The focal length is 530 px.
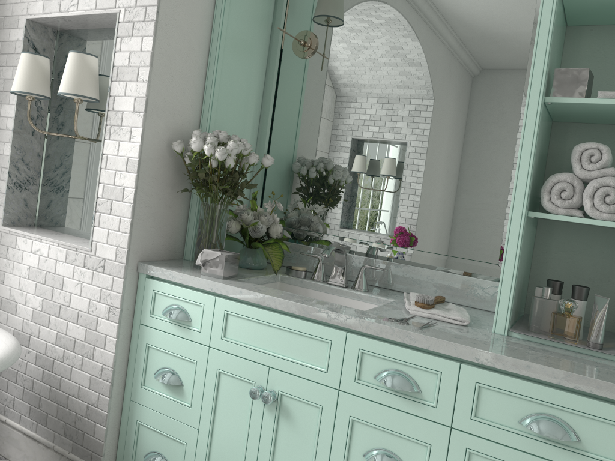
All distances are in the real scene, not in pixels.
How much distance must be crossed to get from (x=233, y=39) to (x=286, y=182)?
78cm

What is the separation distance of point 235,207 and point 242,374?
2.80 ft

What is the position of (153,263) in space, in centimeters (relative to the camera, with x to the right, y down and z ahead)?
(-70, 25, 243)

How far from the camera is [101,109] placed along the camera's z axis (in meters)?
2.72

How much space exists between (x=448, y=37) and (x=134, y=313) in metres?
1.93

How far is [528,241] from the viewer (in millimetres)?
2093

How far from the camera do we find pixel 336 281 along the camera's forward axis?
249 cm

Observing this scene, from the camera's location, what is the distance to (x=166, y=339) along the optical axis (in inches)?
91.0

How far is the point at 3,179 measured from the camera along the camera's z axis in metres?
2.80

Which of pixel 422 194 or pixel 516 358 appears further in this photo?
pixel 422 194

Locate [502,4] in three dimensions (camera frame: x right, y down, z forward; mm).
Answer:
(871, -908, 2371)

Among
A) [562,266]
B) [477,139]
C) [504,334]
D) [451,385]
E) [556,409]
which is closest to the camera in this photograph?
[556,409]

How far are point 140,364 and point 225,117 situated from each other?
4.10 feet

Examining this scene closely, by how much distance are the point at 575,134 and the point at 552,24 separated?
55 centimetres

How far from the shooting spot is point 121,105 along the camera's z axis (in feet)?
7.84

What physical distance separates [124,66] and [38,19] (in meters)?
0.74

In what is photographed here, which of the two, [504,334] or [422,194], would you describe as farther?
[422,194]

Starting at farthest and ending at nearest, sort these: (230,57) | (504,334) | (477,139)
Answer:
(230,57) > (477,139) > (504,334)

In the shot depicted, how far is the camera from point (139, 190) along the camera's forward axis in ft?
7.73

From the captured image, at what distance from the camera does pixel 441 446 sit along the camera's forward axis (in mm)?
1720

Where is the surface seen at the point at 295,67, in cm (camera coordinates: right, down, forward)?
(-7, -76, 289)

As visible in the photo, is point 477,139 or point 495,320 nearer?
point 495,320

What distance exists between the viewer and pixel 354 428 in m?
1.88
